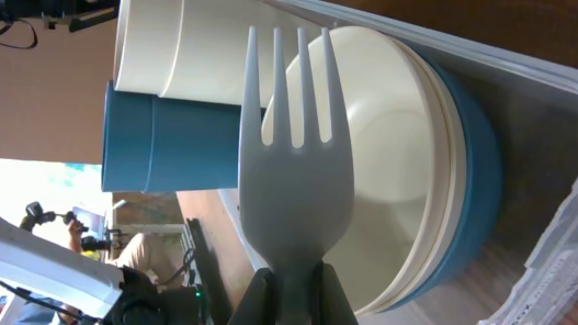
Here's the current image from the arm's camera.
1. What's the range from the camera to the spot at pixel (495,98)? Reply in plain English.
I'd estimate 22.0cm.
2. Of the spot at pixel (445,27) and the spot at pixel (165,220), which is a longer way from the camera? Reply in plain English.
Farther: the spot at pixel (165,220)
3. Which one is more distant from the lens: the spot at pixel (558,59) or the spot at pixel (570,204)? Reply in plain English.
The spot at pixel (558,59) lies farther out.
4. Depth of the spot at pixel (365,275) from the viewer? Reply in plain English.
It's 23.0cm away.
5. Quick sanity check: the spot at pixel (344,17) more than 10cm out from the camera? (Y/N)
Y
